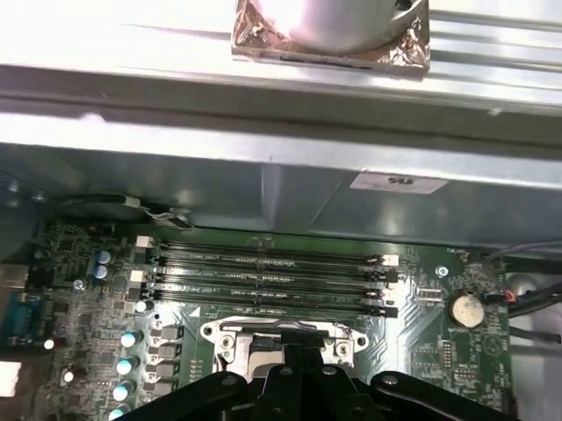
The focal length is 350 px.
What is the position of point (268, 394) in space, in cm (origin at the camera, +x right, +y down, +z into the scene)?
(-0.4, 5.0, 9.6)

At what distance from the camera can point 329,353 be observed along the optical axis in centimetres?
20.9

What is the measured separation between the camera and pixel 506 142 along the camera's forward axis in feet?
0.276

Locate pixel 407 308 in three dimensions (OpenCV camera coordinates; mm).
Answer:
(82, 60, 222)

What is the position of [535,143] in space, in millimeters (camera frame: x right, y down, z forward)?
(62, -18, 84)

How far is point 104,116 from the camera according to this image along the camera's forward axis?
8.0 centimetres

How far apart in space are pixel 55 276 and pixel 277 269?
0.459 ft

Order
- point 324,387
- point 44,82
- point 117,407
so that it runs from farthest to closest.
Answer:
point 117,407, point 324,387, point 44,82

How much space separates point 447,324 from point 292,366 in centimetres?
14.8

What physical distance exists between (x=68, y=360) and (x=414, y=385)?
200mm

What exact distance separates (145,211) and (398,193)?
14.3cm

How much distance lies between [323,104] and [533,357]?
0.836 feet

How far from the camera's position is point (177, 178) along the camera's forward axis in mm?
147

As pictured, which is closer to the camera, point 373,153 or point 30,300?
point 373,153

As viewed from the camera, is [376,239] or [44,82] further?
[376,239]

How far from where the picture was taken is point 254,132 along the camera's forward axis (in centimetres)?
8.1

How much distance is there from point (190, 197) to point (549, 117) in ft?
0.472

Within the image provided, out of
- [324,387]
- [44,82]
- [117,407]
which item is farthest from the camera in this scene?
[117,407]

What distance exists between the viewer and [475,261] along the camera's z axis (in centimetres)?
23.1

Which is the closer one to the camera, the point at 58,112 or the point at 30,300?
the point at 58,112

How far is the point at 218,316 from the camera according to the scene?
21.6cm

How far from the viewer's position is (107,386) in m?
0.205

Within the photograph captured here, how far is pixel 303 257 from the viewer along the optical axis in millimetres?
225
